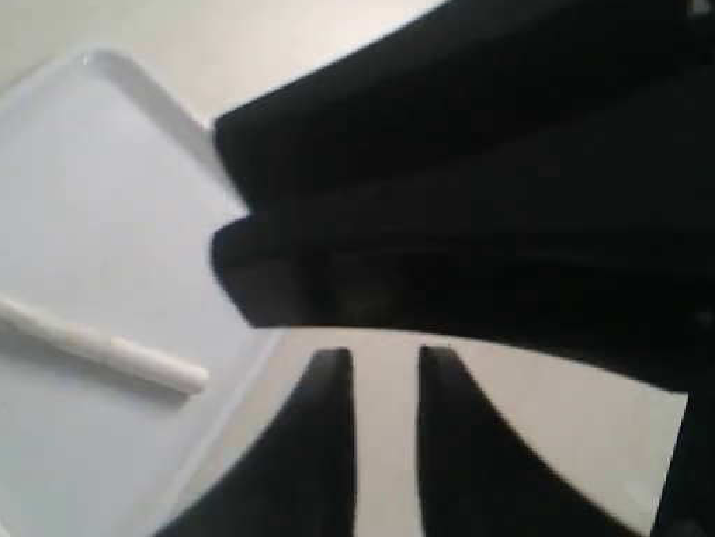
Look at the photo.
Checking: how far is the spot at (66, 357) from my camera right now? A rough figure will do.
35 centimetres.

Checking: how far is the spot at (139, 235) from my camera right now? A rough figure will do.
39 centimetres.

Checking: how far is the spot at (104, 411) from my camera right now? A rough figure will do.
35 centimetres.

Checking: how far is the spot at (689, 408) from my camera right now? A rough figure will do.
64 centimetres.

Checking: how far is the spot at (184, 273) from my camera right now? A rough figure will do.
40 centimetres.

